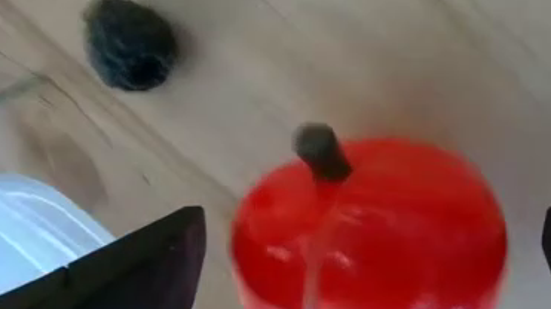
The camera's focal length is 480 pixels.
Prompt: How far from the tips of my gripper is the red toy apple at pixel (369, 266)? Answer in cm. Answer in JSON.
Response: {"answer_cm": 2.5}

